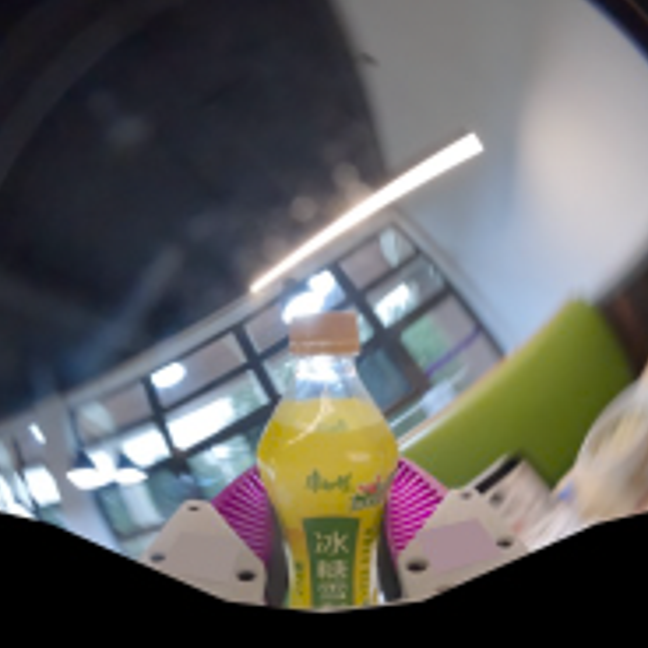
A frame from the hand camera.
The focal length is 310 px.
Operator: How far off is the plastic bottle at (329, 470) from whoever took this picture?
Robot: About 86 mm from the camera.
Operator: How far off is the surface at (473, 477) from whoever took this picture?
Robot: About 995 mm from the camera.
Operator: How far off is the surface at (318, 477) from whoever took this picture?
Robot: About 86 mm from the camera.
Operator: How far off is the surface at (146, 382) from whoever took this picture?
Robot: About 3388 mm from the camera.
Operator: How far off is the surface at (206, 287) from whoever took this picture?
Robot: About 3075 mm from the camera.
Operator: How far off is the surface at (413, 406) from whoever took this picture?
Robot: About 3002 mm from the camera.
